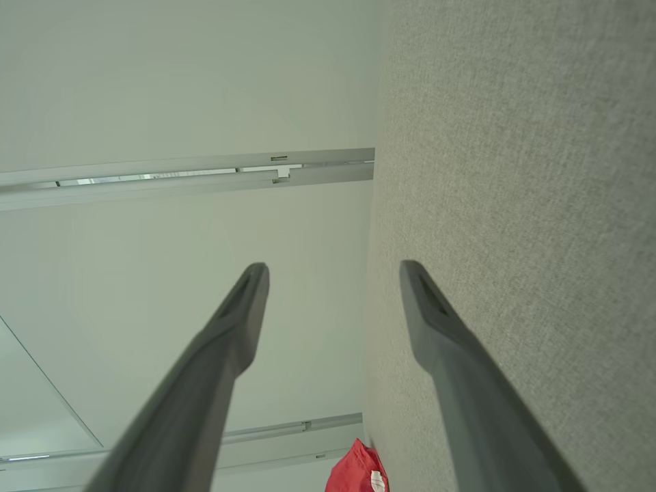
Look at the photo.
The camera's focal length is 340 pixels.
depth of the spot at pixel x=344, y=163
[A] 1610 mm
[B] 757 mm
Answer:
[B] 757 mm
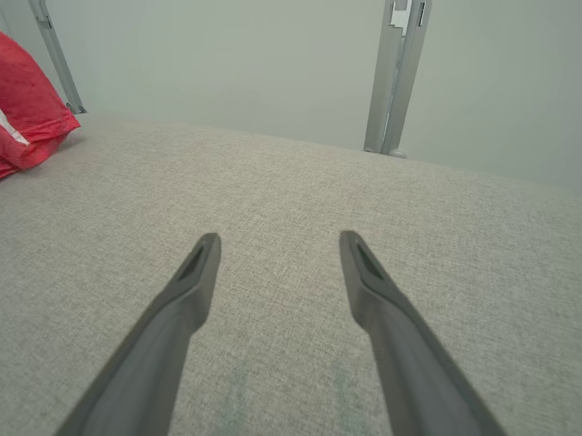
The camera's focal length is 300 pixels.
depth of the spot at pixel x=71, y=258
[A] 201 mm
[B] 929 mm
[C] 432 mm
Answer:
[A] 201 mm
